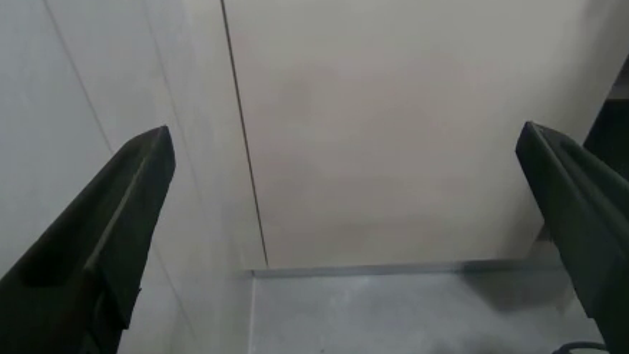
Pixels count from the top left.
In this image, the depth of the grey floor at pixel (387, 330) is roughly 727 millimetres.
The estimated depth of point (2, 238) from the camera is 164 millimetres.
A straight line from the grey floor at pixel (387, 330) to point (454, 230) would be 193 millimetres long.
